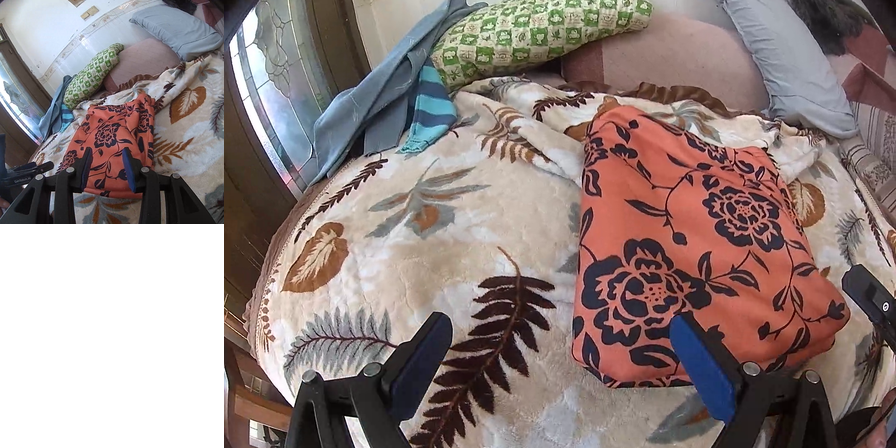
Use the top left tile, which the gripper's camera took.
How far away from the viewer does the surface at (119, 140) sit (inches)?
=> 7.4 in
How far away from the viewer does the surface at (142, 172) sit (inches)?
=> 2.8 in
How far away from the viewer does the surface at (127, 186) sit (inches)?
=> 4.6 in
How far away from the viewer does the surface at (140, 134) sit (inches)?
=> 7.6 in
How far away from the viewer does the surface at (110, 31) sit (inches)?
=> 28.7 in
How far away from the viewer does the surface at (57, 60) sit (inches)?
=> 39.8 in
